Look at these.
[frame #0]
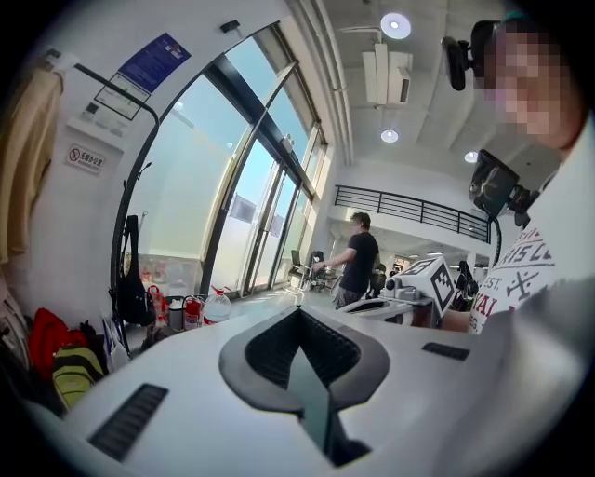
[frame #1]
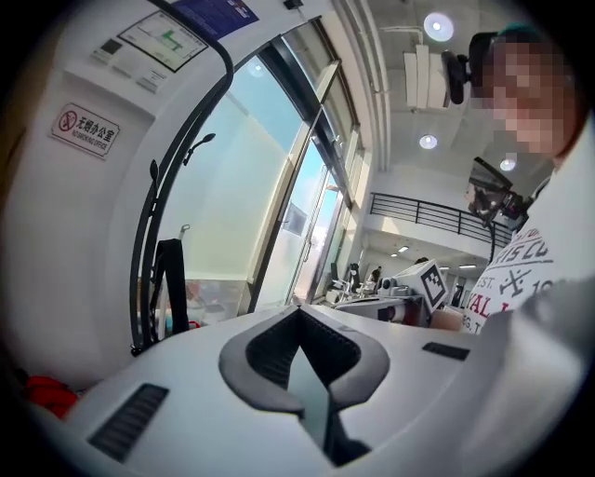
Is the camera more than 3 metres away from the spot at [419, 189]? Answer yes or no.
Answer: yes
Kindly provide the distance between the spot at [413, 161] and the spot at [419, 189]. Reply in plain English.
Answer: Straight-line distance, the spot at [413, 161] to the spot at [419, 189]: 1.02 metres.
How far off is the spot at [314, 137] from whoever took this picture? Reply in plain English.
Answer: The spot at [314, 137] lies at roughly 1.50 metres from the camera.
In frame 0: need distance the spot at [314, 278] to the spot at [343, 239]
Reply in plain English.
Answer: The distance from the spot at [314, 278] to the spot at [343, 239] is 3.11 metres.
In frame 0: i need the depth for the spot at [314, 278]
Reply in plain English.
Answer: Measured from the camera, the spot at [314, 278] is 3.90 metres away.
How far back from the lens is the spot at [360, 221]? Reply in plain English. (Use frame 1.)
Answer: The spot at [360, 221] sits 3.60 metres from the camera.
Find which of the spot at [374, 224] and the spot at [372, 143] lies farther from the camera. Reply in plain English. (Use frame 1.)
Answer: Looking at the spot at [374, 224] and the spot at [372, 143], the one further back is the spot at [374, 224].
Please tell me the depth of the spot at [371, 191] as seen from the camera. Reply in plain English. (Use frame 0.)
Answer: From the lens, the spot at [371, 191] is about 4.37 metres away.
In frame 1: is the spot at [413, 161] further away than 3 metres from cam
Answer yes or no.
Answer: yes
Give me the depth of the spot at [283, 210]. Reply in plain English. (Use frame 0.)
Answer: Measured from the camera, the spot at [283, 210] is 2.73 metres away.
